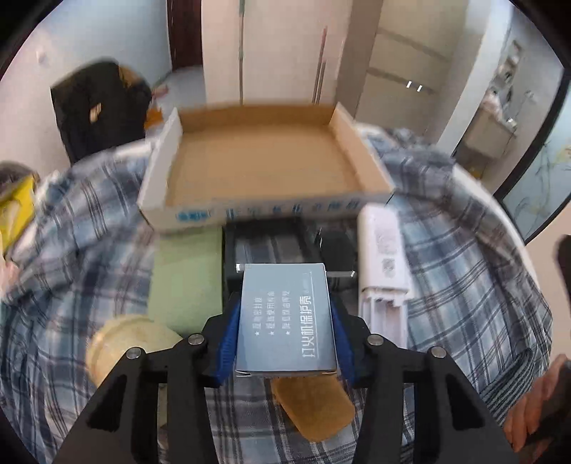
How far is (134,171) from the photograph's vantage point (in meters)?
0.21

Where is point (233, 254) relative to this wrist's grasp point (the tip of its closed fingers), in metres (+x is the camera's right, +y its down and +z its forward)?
(-0.038, -0.025, 0.029)

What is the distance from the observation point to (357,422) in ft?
0.40

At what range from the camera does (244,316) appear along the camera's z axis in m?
0.10

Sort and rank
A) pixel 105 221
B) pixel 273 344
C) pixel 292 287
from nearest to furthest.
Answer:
pixel 273 344 < pixel 292 287 < pixel 105 221

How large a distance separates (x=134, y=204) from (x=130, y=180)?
0.03 m

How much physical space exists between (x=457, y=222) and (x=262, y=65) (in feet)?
4.85

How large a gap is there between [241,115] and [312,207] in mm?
190

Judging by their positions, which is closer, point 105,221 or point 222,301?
point 222,301

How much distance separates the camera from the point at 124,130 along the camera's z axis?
90.0 centimetres

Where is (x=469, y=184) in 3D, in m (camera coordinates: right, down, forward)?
(0.373, -0.115, 0.317)

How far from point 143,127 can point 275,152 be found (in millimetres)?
1356

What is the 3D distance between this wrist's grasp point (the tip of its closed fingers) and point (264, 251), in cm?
7.3

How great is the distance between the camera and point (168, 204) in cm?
20.7

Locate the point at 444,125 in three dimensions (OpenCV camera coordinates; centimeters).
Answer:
(115.4, -83.7, 111.0)

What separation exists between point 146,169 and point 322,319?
0.864 feet

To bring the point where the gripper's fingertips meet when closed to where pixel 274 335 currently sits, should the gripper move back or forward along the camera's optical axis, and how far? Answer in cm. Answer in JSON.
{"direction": "back", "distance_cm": 3.3}

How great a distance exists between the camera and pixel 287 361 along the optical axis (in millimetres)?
88

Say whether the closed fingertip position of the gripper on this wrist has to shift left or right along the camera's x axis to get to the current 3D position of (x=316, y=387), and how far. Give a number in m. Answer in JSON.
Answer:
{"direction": "right", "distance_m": 0.022}

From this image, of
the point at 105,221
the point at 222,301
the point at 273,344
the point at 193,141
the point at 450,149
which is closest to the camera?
the point at 273,344

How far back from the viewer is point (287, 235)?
0.668 feet

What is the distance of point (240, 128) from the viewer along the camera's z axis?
0.931 feet

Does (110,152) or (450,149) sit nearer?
(110,152)

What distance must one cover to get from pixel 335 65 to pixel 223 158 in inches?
57.46

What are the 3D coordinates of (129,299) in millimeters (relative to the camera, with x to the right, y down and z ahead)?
(-139, 52, 154)

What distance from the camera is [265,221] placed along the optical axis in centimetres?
19.6

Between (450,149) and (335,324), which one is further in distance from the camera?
(450,149)
